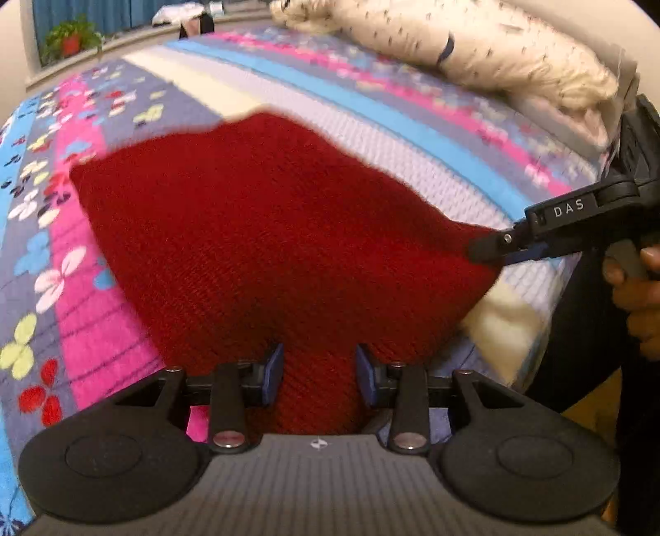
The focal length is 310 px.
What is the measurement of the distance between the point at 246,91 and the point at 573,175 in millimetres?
795

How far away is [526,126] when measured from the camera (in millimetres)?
685

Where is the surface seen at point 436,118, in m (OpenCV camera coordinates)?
(0.235, -0.330, 0.550)

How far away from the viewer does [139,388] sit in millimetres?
78

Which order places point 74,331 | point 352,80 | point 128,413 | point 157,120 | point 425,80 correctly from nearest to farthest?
point 128,413, point 74,331, point 157,120, point 352,80, point 425,80

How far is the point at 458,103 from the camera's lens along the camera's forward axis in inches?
26.44

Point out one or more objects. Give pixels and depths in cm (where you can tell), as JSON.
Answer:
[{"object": "potted plant", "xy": [69, 37]}, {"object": "dark red knitted garment", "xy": [264, 230]}, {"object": "cream speckled pillow", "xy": [474, 45], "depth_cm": 65.9}, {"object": "patterned bedspread", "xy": [74, 313], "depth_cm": 21.7}]

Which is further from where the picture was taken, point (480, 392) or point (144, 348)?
point (144, 348)

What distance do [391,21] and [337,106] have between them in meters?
0.71

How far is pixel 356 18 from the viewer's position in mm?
891

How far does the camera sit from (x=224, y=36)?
3.490 feet

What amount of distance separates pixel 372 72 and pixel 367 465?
3.111ft

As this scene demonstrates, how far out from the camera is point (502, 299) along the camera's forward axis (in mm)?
289

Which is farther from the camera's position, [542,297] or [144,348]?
[542,297]

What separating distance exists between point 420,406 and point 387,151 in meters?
0.41

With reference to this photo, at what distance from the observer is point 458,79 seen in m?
0.79

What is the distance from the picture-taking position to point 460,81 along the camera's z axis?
797mm

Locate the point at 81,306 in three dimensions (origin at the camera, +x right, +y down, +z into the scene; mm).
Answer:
(-229, 29, 223)
